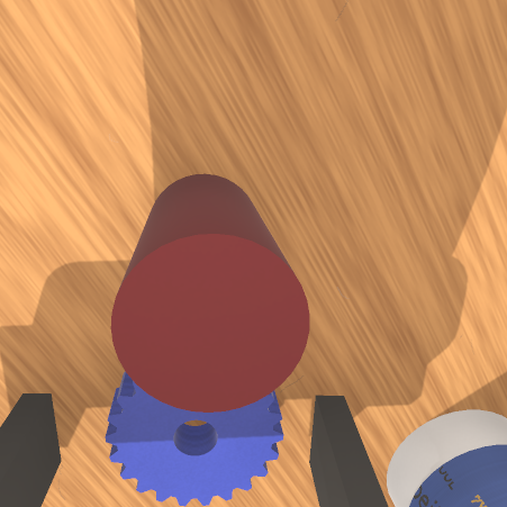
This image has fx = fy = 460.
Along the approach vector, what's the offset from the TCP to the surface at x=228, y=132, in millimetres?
8
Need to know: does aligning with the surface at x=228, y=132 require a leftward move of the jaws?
Nope.
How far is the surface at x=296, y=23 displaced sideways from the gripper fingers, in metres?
0.027 to the right
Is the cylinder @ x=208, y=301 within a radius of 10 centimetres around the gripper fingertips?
Yep.
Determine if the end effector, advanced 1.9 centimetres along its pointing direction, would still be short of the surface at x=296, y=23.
Nope.
